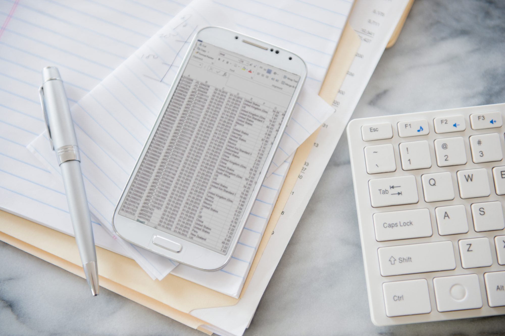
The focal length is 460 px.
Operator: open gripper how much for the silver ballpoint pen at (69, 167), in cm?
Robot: 1.0 cm
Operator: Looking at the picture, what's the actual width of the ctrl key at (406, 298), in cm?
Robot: 2.3 cm
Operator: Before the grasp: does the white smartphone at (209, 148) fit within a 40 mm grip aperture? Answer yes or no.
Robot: no
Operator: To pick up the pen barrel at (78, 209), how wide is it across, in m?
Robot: 0.011 m
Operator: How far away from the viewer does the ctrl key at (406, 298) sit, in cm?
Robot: 23.1 cm
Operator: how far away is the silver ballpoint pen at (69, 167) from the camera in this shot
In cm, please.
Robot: 25.3 cm
